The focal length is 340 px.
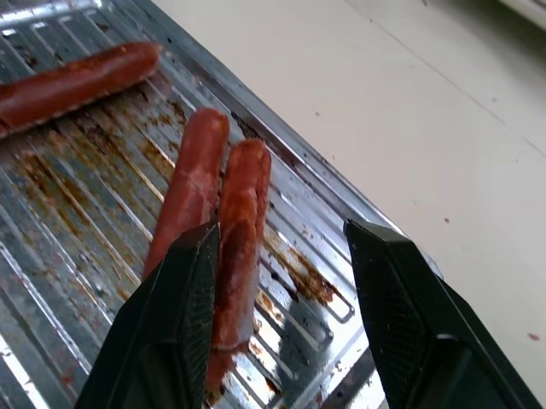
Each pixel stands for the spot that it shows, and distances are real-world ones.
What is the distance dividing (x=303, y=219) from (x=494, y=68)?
0.623 feet

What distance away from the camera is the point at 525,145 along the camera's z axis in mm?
197

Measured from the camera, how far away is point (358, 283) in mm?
109

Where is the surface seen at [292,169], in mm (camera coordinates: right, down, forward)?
(10, -15, 148)

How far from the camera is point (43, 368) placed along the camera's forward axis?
98mm

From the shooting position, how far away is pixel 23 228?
0.115 m

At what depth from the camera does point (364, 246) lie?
0.322 feet

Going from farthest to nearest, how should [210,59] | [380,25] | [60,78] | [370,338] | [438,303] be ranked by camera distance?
1. [380,25]
2. [210,59]
3. [60,78]
4. [370,338]
5. [438,303]

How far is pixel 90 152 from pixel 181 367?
0.340ft

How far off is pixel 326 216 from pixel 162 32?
123mm

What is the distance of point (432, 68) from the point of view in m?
0.214

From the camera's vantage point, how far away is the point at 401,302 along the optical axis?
6.5cm

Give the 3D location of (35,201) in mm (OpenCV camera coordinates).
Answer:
(-85, -1, 120)

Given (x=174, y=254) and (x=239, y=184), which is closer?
(x=174, y=254)

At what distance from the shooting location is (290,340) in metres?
0.115

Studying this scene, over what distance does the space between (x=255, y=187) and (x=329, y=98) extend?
0.270 feet

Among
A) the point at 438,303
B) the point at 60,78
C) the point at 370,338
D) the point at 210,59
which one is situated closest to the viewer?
the point at 438,303

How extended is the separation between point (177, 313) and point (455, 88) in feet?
0.721

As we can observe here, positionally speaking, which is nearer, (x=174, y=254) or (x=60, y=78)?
(x=174, y=254)

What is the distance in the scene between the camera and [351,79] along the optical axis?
0.634 ft

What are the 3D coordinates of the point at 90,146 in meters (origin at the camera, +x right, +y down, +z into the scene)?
(-0.072, -0.024, 0.135)

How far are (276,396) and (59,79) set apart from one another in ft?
0.455

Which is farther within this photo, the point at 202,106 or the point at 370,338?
the point at 202,106
